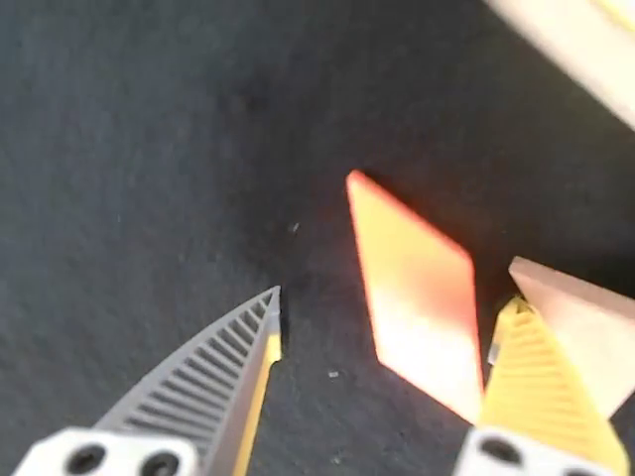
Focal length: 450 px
- nearest pick (pixel 585,113, pixel 305,399): pixel 585,113
- nearest pick (pixel 610,456, pixel 535,67): pixel 610,456
- nearest pick (pixel 196,159, pixel 561,62): pixel 561,62
- pixel 163,107 distance from lens: 4.5 inches
- pixel 610,456 → pixel 561,62 length: 2.9 inches
